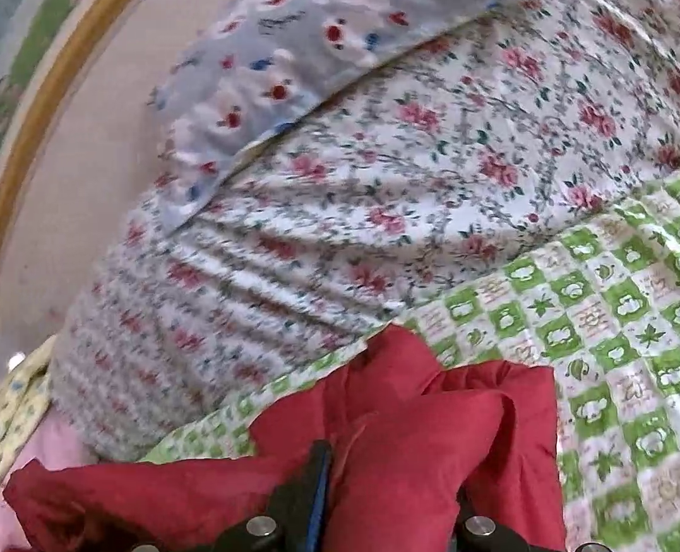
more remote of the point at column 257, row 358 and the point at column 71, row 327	The point at column 71, row 327.
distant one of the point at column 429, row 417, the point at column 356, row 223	The point at column 356, row 223.
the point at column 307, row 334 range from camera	529 millimeters.
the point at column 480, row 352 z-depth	390 millimeters.
